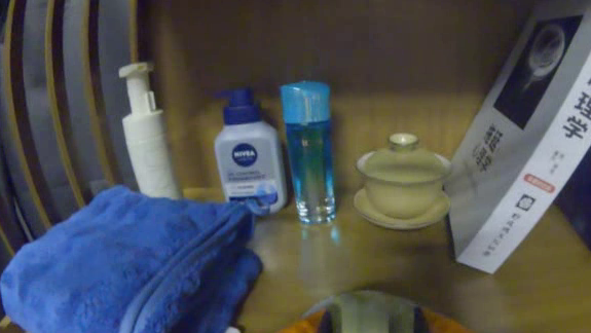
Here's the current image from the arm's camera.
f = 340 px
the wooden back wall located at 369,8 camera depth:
300 millimeters
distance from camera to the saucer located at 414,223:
256 millimeters
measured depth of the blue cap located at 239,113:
301 millimeters
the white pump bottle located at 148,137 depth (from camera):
303 millimeters
